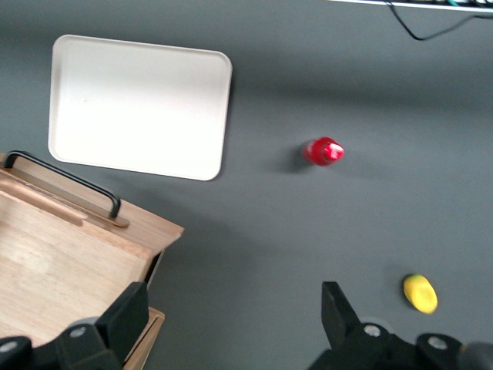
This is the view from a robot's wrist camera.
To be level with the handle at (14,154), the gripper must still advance 25 cm.
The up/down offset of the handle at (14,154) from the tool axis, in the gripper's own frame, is 6 cm up.
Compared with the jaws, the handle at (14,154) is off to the left.
